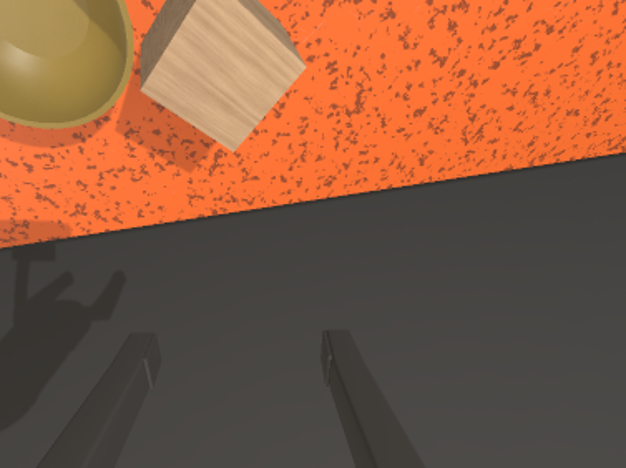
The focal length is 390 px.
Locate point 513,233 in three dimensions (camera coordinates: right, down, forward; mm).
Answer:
(352, 6, 779)

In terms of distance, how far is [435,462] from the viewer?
47.9cm

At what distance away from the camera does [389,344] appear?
0.592 metres

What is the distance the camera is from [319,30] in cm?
23.9

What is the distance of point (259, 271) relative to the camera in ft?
2.209

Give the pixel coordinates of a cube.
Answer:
(216, 53)

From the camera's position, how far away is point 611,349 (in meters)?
0.617

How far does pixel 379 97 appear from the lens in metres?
0.280

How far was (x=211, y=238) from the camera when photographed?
2.369ft

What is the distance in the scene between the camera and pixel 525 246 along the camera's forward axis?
2.481 ft

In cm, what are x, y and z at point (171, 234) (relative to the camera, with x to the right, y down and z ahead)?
(-27.5, 0.4, 72.2)

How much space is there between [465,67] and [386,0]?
0.076 metres

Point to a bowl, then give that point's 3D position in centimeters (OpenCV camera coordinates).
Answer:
(5, 2), at (-14.6, -10.8, 17.9)
